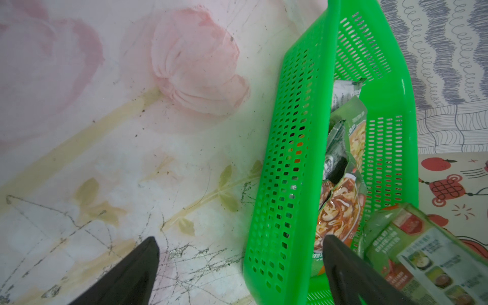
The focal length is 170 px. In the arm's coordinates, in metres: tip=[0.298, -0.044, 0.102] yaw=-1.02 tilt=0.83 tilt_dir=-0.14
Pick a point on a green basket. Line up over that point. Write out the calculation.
Green basket: pixel (348, 46)
Going straight down, the gripper lands at: (190, 215)
Offset right in the picture ≈ 0.199 m
Offset up in the picture ≈ 0.206 m
Picture right, in the arm's axes = (cos(yaw), sin(yaw)) = (cos(-1.02), sin(-1.02)) = (0.523, -0.852)
Picture up, in the arm's axes = (-sin(yaw), cos(yaw)) = (0.852, 0.523)
Move = offset right × picture right + offset up × picture up = 0.199 × (0.523, -0.852) + 0.206 × (0.852, 0.523) = (0.280, -0.062) m
New position = tip + move = (0.298, -0.044) + (0.280, -0.062) = (0.578, -0.106) m
Length of the move = √(0.280² + (-0.062)²) = 0.287 m
Already lined up (within 0.02 m)? 0.287 ≥ 0.02, so no
